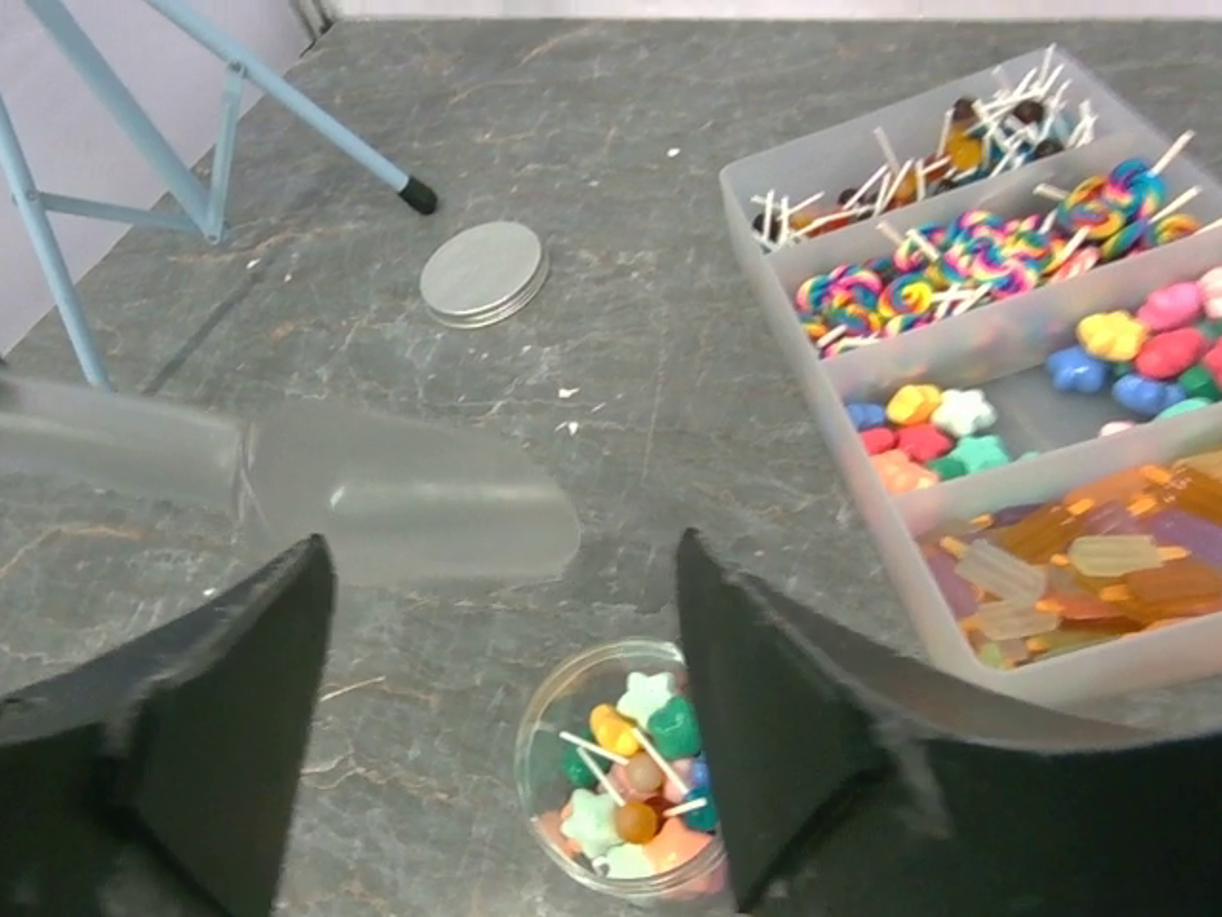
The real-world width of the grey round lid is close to 8 cm.
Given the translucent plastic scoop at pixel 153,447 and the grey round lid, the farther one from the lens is the grey round lid.
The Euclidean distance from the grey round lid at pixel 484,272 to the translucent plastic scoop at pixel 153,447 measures 32 cm.
